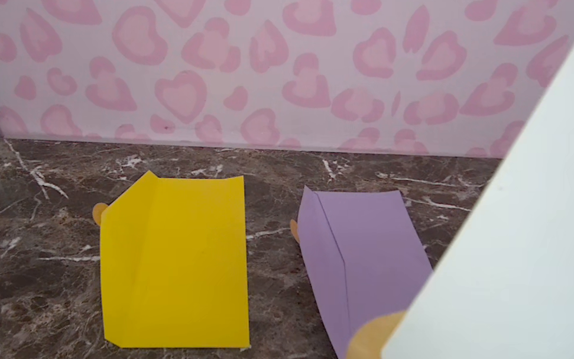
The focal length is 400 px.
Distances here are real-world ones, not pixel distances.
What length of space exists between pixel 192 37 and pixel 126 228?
25.2 centimetres

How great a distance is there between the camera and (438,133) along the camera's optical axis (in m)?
0.622

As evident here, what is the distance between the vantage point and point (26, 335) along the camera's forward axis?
0.323m

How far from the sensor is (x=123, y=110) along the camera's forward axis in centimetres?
56.1

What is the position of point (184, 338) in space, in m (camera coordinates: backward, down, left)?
(-0.340, 0.130, 0.091)

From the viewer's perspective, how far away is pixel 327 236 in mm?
454

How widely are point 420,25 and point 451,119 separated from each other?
149 mm

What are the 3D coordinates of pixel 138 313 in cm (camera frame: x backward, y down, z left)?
(-35.0, 11.5, 13.7)

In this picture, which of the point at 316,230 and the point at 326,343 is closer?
the point at 326,343

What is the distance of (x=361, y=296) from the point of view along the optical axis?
0.398 metres

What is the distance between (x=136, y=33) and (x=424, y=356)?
1.682 feet

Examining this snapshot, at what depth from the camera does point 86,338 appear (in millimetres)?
329

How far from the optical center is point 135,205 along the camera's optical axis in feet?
1.393

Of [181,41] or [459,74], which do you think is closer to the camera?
[181,41]

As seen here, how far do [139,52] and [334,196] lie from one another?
310mm

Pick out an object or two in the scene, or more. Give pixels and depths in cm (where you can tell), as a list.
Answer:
- tan round seal (371,353)
- purple envelope (358,262): 43.1 cm

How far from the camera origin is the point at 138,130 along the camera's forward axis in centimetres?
57.9

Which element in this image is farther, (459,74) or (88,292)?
(459,74)
